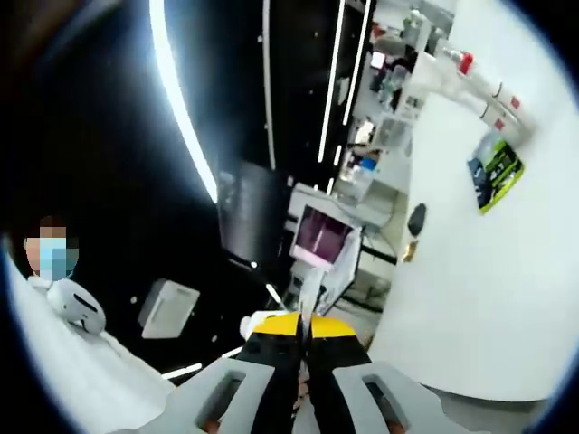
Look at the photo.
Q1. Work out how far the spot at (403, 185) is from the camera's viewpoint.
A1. Approx. 2590mm.

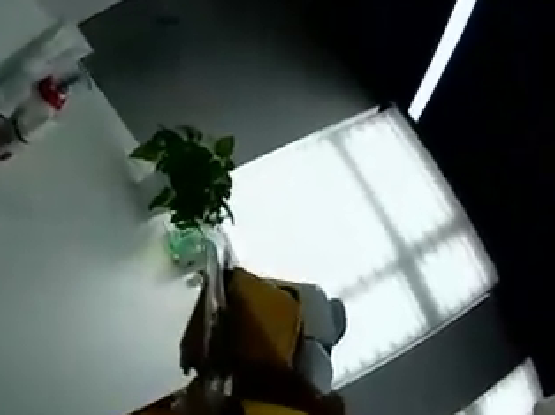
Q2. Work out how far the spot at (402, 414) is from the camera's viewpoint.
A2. Approx. 2214mm.

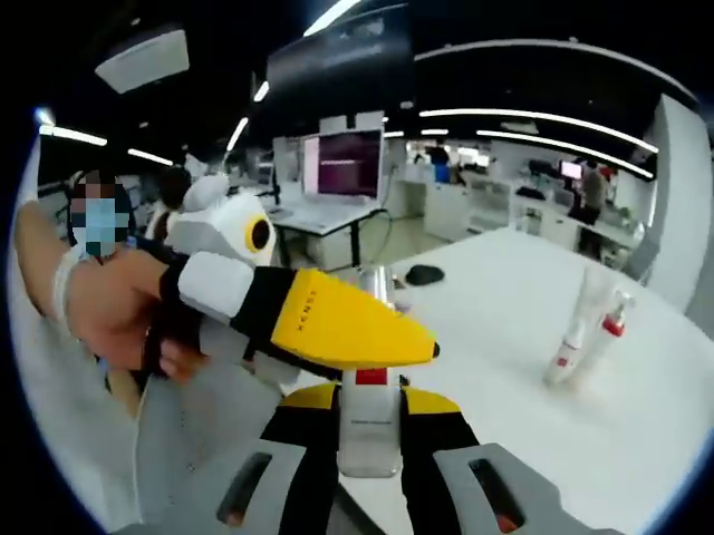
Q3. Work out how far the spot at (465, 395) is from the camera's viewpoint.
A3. Approx. 279mm.

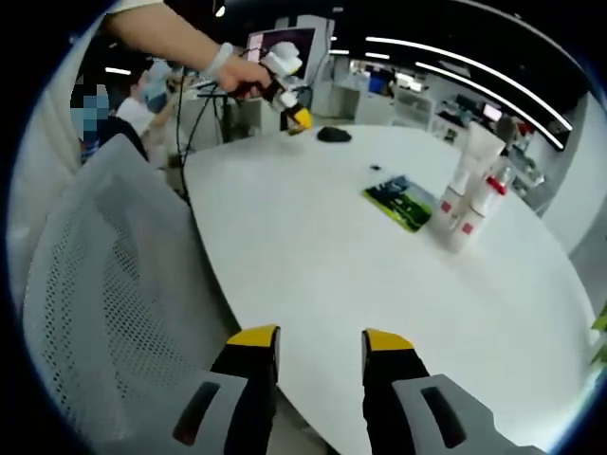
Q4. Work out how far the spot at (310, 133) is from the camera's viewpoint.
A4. Approx. 539mm.

